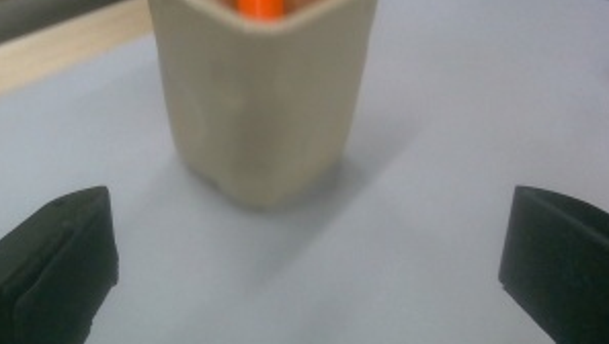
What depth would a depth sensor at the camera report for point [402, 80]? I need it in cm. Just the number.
32.8
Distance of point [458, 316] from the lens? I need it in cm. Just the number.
20.4
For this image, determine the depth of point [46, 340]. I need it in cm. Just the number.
6.4
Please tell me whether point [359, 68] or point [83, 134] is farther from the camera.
point [83, 134]
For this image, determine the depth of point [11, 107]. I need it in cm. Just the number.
27.2
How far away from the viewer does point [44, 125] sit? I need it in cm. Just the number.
26.4
